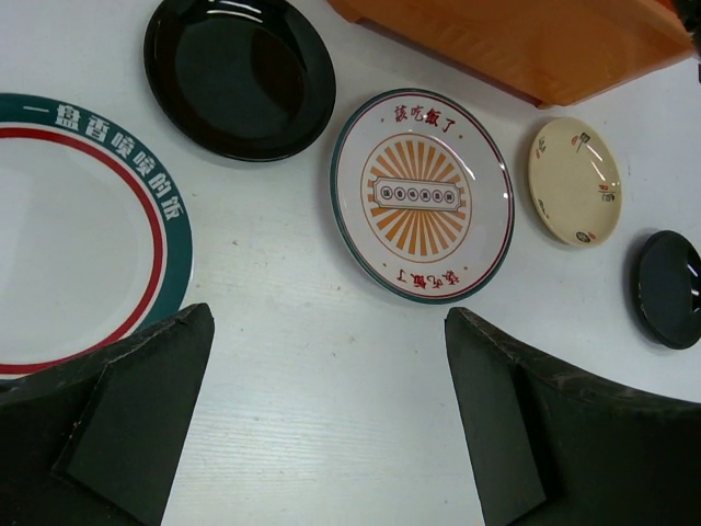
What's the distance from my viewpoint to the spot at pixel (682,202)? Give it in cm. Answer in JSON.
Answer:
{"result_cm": 60}
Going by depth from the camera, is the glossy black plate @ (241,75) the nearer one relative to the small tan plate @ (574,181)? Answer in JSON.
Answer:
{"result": true}
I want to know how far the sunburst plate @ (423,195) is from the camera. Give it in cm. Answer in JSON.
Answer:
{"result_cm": 41}
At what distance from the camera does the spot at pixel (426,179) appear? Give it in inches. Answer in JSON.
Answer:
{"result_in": 16}
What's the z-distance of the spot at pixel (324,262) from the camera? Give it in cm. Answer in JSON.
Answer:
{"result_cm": 37}
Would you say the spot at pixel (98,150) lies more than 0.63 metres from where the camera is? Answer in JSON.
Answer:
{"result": false}
